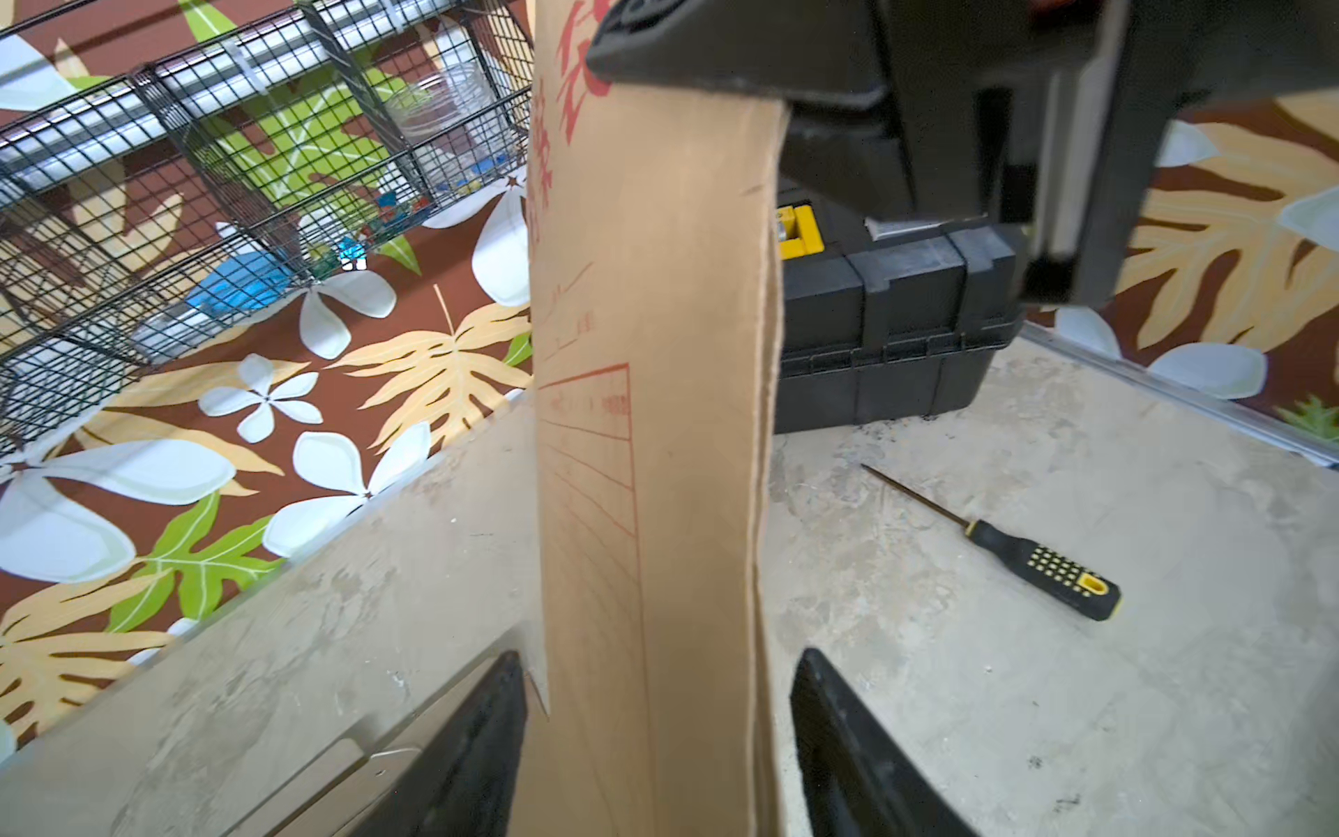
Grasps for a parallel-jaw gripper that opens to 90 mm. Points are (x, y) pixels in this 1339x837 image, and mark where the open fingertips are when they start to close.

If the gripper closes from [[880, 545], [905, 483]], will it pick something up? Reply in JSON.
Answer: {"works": false, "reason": "misses"}

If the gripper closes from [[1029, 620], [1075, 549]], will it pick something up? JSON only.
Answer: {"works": true}

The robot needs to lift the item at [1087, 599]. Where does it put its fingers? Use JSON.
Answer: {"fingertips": [[985, 568], [1010, 529]]}

